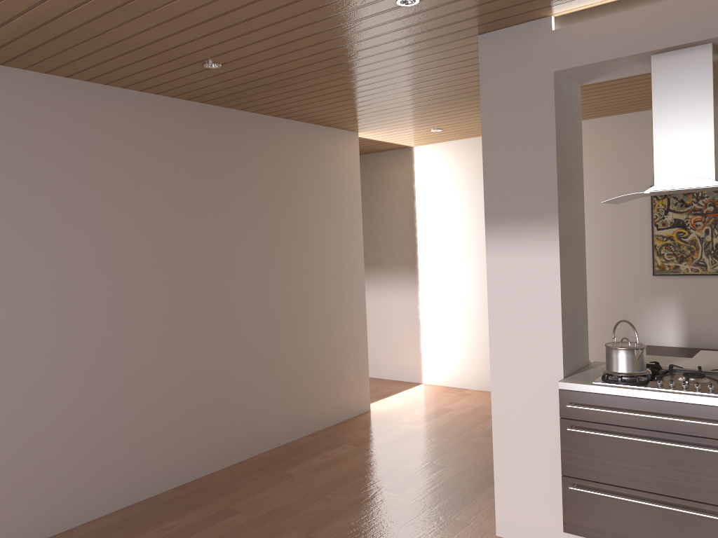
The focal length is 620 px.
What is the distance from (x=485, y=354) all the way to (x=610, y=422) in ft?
12.2

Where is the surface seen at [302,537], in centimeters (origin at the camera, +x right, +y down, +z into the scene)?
(-32, 150, 347)

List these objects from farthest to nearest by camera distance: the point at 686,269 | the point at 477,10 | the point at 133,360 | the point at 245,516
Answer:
the point at 686,269, the point at 133,360, the point at 245,516, the point at 477,10

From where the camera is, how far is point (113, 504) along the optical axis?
3.94 meters

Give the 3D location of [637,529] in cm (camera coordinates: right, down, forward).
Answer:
(128, 120, 286)

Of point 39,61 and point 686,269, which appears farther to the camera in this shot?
point 686,269

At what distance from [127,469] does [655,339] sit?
4.49 meters

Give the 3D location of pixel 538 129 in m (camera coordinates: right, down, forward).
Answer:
(0.90, -0.70, 3.12)

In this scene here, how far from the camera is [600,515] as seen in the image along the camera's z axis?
117 inches

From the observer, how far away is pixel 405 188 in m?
7.12

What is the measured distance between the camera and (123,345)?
4002 mm

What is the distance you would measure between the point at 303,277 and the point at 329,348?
718mm

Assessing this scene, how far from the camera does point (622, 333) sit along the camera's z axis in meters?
5.75

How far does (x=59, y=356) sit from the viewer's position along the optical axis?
12.1ft

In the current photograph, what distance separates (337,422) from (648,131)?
12.5 ft

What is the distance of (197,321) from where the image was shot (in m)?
4.47

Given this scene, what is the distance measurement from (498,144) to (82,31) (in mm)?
2134

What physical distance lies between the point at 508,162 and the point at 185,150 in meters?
2.34

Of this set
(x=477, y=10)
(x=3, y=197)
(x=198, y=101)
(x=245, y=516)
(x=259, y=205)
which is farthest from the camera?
(x=259, y=205)

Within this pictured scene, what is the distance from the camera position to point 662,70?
9.27 ft

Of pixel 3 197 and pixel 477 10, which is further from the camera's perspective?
pixel 3 197

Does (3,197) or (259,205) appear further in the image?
(259,205)

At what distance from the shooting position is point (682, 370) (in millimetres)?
3112
